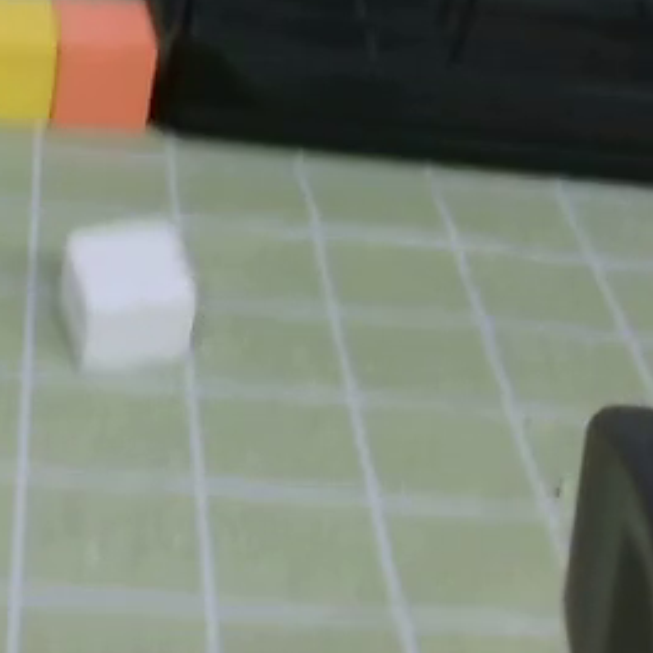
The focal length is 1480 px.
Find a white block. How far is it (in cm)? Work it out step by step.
Location: (129, 289)
Opposite edges: (117, 222), (138, 366)
Size in pixels = √((138 − 117)² + (366 − 222)²) = 146 px
Physical size ≈ 4.3 cm
Distance from the camera = focal length × physical size / size in pixels = 1480 × 4.3 / 146 = 43.6 cm
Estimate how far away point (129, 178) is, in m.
0.520
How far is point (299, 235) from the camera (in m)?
0.502
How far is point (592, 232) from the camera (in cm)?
52.4
